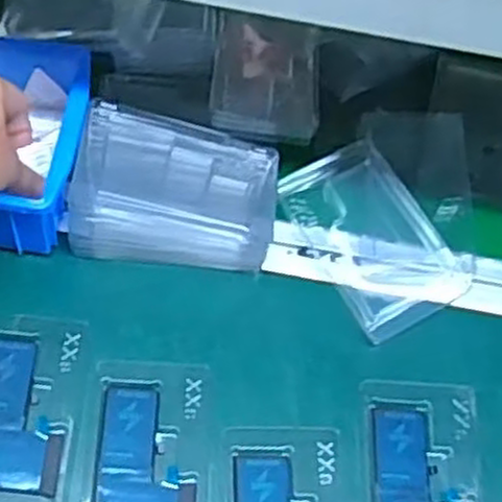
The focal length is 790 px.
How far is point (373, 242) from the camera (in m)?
0.526
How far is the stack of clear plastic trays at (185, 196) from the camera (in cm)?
52.1
